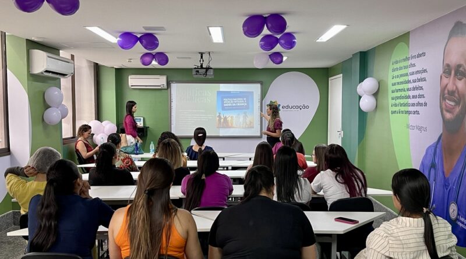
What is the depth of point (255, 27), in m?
4.141
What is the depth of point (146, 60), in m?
6.461
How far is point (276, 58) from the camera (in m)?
6.410
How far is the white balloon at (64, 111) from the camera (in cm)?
643.0
